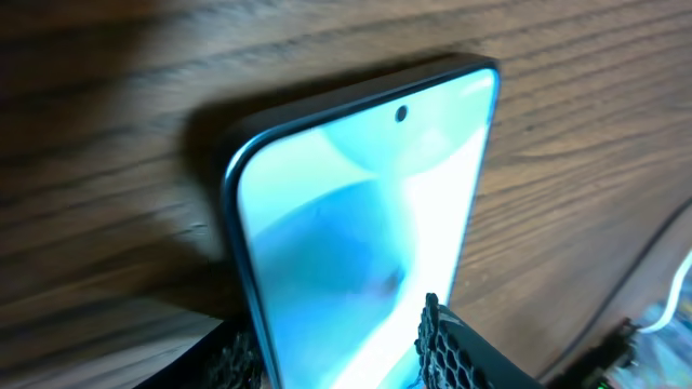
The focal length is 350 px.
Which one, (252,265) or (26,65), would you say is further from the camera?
(252,265)

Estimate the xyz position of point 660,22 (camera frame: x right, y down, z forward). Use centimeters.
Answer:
(12.1, -6.7, 13.4)

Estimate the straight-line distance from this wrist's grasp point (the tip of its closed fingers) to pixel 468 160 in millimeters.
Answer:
56

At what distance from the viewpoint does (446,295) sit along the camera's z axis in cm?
13.5

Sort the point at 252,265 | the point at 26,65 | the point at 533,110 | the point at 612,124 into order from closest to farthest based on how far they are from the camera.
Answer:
1. the point at 26,65
2. the point at 252,265
3. the point at 533,110
4. the point at 612,124

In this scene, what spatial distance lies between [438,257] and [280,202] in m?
0.066

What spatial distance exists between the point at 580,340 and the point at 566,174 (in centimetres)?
33.6

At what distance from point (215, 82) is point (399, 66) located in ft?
0.136

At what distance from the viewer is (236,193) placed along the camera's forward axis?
0.202 ft

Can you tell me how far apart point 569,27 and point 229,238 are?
0.116 m

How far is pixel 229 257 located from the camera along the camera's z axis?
8.3 cm

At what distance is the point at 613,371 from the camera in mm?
480

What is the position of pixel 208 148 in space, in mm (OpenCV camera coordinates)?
(-27, -9, 68)

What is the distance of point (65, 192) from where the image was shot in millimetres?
59

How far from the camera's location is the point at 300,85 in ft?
0.234

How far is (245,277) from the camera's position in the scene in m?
0.073

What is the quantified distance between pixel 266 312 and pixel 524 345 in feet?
0.863

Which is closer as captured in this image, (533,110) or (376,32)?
(376,32)

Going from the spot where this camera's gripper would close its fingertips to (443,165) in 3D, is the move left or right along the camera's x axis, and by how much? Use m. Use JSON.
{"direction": "right", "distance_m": 0.026}

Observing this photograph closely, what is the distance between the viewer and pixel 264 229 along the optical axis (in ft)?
0.225

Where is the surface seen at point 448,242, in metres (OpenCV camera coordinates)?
(0.033, 0.015, 0.114)

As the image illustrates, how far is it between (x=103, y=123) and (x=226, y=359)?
0.160 feet

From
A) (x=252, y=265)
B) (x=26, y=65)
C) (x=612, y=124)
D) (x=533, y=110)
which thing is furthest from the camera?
(x=612, y=124)

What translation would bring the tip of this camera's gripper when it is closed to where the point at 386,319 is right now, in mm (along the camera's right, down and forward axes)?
(14, 7, 19)

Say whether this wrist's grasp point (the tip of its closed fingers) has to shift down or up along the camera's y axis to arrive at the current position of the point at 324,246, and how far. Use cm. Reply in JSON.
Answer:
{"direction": "up", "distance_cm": 2.2}

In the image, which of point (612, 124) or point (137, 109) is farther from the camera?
point (612, 124)

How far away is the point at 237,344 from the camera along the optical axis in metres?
0.075
